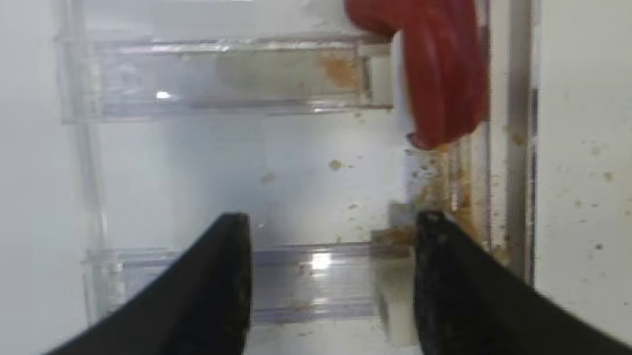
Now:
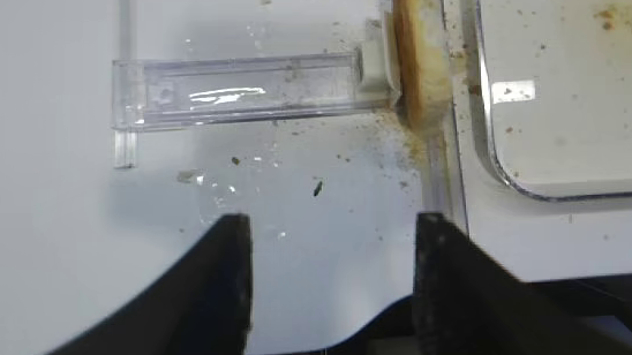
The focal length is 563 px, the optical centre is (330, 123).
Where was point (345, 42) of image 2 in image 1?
[363, 229]
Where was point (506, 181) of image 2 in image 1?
out of view
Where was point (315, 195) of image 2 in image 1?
out of view
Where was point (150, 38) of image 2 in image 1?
[126, 225]
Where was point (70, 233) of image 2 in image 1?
out of view
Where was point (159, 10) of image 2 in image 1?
[135, 191]
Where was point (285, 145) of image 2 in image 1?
[288, 348]
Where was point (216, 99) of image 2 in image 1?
hidden
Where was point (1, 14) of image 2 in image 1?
out of view
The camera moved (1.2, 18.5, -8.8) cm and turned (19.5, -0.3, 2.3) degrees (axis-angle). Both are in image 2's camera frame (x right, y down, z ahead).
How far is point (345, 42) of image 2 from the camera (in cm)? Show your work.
Match in image 1: (363, 229)
Lens distortion: small
With the camera's turn undone = (363, 229) rotated by (-19.5, 0.3, -2.3) degrees = (380, 448)
Disparity in y = 448 - 42 = 406 px
Pixels from centre = 448 - 123 = 325 px
Depth = (focal length · move down - pixels from centre · move ahead) / disparity = (563 · 18.5 - 325 · (-8.8)) / 406 = (10415.5 - (-2860)) / 406 = 13275.5 / 406 = 32.7 cm
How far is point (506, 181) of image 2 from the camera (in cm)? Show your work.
Match in image 1: out of view, so can't triangulate
Estimated depth ≈ 30.9 cm
